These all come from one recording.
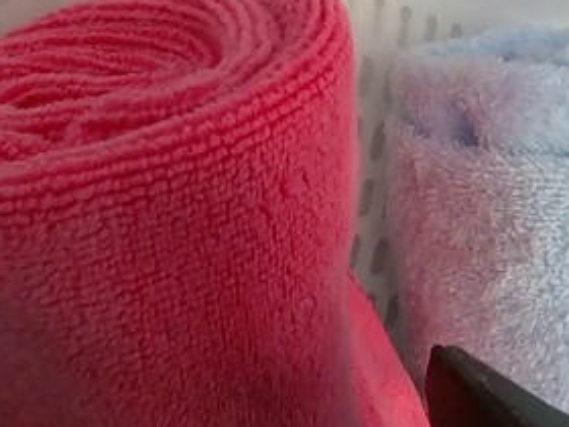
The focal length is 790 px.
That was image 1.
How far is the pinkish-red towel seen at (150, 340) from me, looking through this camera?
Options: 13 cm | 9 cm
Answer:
9 cm
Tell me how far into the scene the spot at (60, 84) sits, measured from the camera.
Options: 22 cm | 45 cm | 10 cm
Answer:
10 cm
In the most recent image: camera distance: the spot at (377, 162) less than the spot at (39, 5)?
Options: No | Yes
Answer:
No
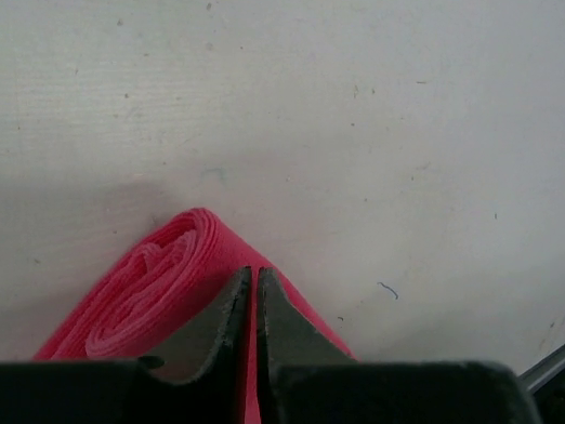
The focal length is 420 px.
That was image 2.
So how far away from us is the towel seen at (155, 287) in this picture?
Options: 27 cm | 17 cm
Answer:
17 cm
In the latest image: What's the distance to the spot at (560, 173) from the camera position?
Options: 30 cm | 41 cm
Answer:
41 cm
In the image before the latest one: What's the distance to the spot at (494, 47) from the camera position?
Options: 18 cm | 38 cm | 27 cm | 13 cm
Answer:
18 cm
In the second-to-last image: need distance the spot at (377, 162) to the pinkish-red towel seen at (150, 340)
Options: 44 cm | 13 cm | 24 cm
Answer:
13 cm
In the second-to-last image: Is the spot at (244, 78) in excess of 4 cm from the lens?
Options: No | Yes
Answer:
Yes
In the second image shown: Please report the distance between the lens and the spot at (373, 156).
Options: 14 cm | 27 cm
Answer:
27 cm
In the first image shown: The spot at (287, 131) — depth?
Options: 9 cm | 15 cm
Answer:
9 cm
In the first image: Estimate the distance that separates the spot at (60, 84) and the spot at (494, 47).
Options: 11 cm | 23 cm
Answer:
11 cm
